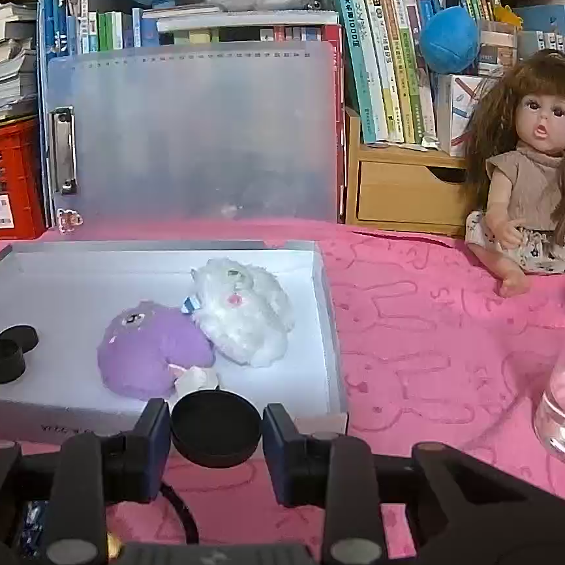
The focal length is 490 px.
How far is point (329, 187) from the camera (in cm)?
50.5
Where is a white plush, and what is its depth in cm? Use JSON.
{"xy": [244, 314], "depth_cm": 29.8}
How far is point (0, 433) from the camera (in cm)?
26.4
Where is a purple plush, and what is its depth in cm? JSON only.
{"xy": [150, 337], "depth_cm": 29.9}
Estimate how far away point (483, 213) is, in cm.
44.7
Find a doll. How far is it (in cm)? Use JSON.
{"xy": [541, 149], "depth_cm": 38.7}
